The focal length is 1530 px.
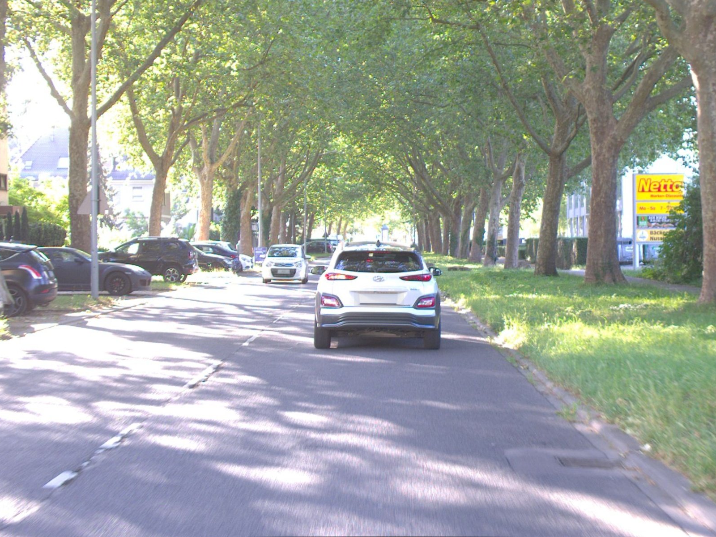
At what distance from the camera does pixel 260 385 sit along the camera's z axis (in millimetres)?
16913

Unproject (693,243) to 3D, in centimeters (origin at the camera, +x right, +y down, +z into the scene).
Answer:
(1287, -95, 5871)

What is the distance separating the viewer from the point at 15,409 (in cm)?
1405

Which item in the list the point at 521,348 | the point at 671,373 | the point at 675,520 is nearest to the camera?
the point at 675,520

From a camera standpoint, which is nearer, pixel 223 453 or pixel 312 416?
pixel 223 453

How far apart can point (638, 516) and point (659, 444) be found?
246cm

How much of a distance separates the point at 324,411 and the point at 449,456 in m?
3.07

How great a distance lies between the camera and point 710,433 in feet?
37.6

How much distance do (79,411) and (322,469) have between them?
415cm

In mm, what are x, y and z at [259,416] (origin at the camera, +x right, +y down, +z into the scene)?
(-888, 1331, 13878)

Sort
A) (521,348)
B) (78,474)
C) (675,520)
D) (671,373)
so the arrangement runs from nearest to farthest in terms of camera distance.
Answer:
(675,520), (78,474), (671,373), (521,348)

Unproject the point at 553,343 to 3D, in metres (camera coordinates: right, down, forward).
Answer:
(2.68, 1.02, 20.98)

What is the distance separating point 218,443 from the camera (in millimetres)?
12015

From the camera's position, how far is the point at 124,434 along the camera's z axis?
1247cm

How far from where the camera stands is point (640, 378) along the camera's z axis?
14695 millimetres

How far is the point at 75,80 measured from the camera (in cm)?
5202

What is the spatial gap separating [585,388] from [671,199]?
57.7m

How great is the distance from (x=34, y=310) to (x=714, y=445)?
2128 cm

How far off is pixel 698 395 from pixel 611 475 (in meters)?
3.24

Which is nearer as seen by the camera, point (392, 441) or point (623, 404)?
point (392, 441)

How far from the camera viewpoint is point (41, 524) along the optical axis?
8.44 m

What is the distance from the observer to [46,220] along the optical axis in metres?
74.9

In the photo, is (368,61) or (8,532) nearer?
(8,532)
